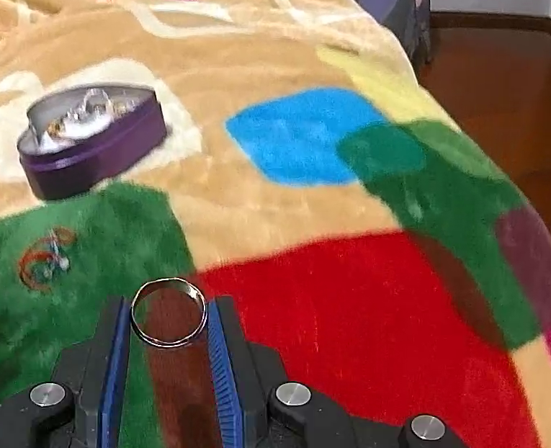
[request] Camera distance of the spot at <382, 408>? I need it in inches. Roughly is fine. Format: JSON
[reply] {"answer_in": 6}
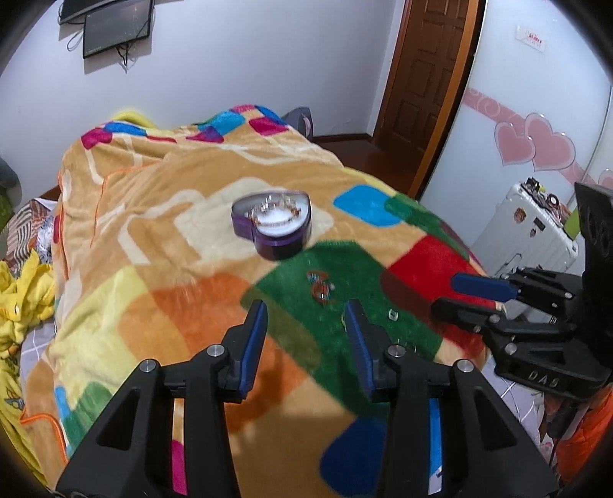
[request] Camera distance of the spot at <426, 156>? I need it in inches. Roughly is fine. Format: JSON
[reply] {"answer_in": 43}
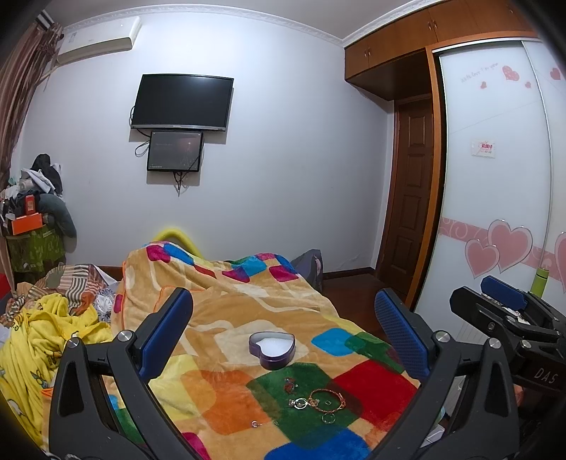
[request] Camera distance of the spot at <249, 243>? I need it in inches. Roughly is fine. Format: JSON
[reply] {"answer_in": 70}
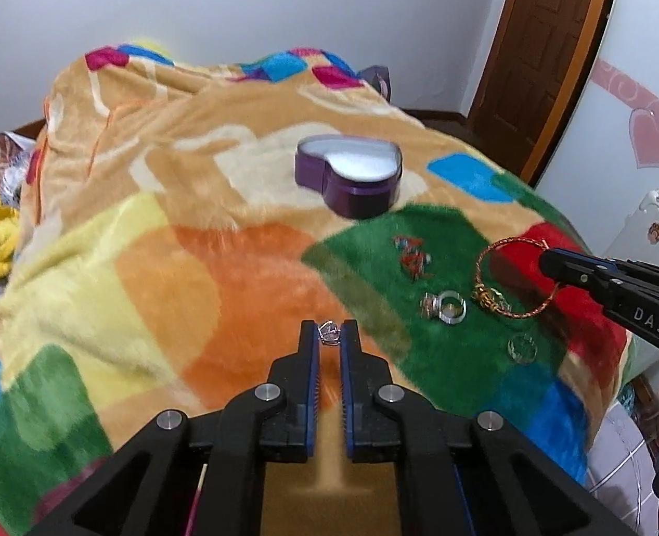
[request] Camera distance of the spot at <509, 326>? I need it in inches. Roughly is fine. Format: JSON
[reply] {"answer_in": 7}
